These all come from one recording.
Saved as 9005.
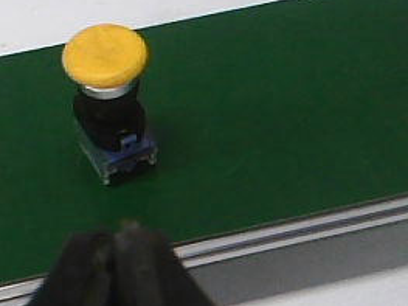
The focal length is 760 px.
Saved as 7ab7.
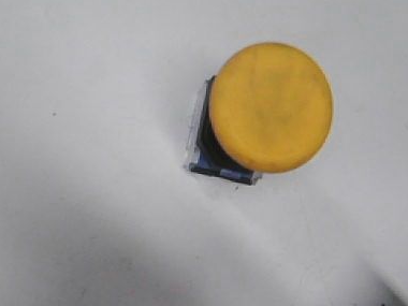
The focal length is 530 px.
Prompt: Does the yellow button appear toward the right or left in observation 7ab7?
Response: right

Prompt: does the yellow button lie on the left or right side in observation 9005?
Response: left

